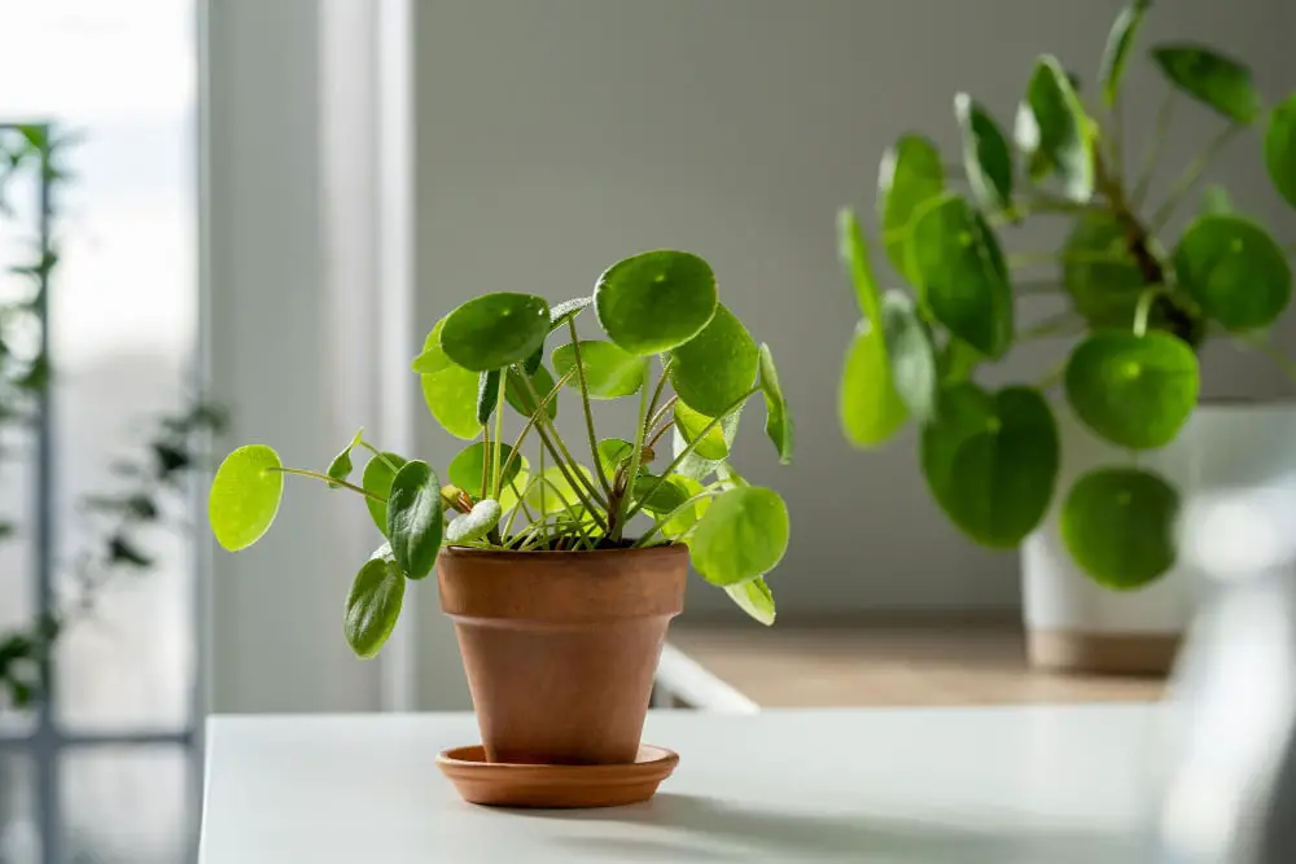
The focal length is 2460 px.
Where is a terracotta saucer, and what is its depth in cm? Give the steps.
Position in the image: (556, 780)
Endpoints: (442, 772), (665, 777)
Size in pixels = sqrt((665 - 442)^2 + (777 - 772)^2) = 223 px
Actual size ≈ 10.8 cm
Depth = focal length * actual size / size in pixels = 2460 * 10.8 / 223 = 119.1 cm
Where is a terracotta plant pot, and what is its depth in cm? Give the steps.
Position in the image: (561, 647)
Endpoints: (481, 732), (678, 545)
Size in pixels = sqrt((678 - 481)^2 + (732 - 545)^2) = 272 px
Actual size ≈ 13.2 cm
Depth = focal length * actual size / size in pixels = 2460 * 13.2 / 272 = 119.4 cm
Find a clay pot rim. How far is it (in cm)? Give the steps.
Position in the image: (565, 553)
Endpoints: (441, 553), (687, 551)
Size in pixels = sqrt((687 - 441)^2 + (553 - 551)^2) = 246 px
Actual size ≈ 12.1 cm
Depth = focal length * actual size / size in pixels = 2460 * 12.1 / 246 = 121.0 cm
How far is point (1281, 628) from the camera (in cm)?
75.2
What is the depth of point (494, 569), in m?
1.18
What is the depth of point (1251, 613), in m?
0.75
